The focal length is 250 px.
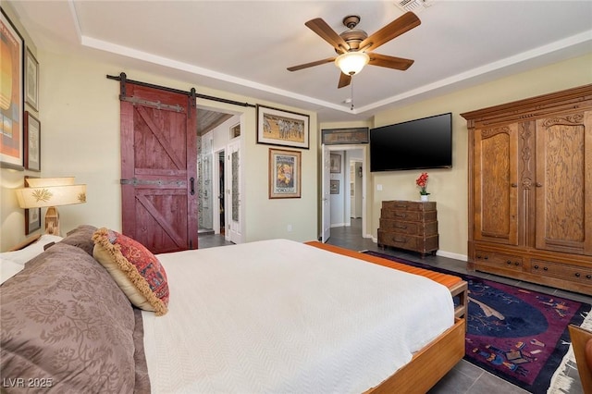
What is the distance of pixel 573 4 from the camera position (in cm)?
216

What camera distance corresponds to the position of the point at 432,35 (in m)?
2.59

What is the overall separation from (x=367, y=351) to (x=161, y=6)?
2.92 m

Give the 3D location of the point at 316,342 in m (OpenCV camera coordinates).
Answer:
(0.07, 0.51, 0.89)

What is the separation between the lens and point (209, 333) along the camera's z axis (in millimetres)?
927

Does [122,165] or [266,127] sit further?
[266,127]

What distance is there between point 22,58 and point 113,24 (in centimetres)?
79

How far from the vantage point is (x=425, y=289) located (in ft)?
4.40

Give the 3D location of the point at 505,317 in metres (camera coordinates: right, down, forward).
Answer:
(1.80, 1.04, 2.16)

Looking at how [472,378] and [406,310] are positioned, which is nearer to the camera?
[406,310]

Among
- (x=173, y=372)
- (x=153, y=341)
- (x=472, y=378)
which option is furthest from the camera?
(x=472, y=378)

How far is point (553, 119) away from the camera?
275cm

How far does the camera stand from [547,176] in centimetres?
280

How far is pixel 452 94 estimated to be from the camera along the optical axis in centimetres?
399

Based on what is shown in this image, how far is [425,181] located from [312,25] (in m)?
3.27

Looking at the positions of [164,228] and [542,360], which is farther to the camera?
[164,228]

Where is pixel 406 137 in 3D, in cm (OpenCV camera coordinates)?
(192, -104, 438)

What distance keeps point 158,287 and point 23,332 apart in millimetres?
635

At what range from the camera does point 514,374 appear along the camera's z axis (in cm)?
152

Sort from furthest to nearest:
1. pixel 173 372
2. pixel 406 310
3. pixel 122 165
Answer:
pixel 122 165
pixel 406 310
pixel 173 372

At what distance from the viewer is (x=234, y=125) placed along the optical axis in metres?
5.17

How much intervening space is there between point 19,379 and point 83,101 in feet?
11.0

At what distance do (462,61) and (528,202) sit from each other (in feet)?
6.12
